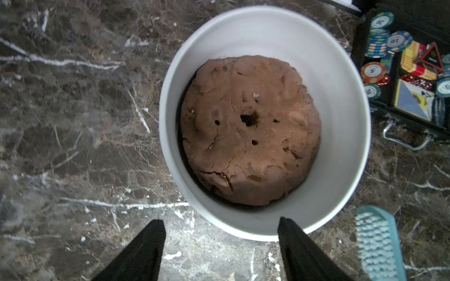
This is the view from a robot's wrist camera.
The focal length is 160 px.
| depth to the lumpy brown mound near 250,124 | 18.2 centimetres |
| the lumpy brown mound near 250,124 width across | 16.3 centimetres |
